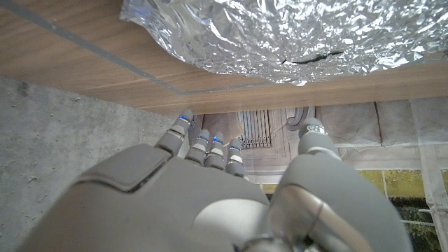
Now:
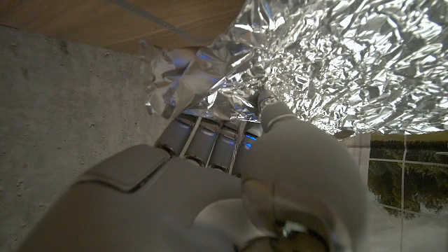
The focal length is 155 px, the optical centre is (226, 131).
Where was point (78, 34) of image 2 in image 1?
[44, 77]
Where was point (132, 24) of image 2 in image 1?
[109, 71]
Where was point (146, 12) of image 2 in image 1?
[125, 62]
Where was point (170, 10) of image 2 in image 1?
[151, 62]
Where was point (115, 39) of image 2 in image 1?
[88, 85]
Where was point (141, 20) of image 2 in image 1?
[119, 69]
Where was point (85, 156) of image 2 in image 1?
[7, 224]
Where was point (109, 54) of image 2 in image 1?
[80, 99]
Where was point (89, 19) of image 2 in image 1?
[58, 63]
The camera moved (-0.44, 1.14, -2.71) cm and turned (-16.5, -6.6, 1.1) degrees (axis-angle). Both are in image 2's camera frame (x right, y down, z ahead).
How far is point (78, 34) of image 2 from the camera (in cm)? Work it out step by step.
In image 1: (44, 77)
Lens distortion: small, but non-square pixels can throw off triangulation
Depth ≈ 28.8 cm
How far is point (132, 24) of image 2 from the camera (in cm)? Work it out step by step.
In image 1: (109, 71)
Lens distortion: small, but non-square pixels can throw off triangulation
Depth ≈ 25.7 cm
